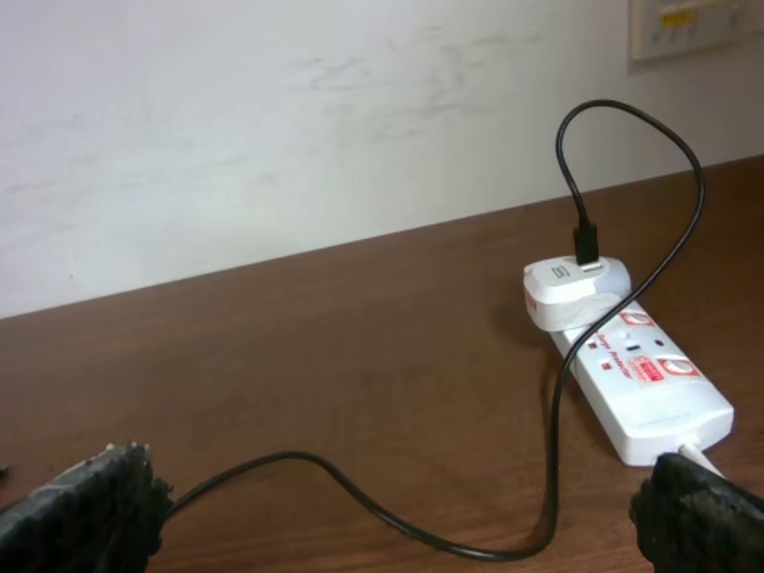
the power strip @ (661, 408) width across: 95 millimeters.
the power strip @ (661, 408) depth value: 284 millimeters.
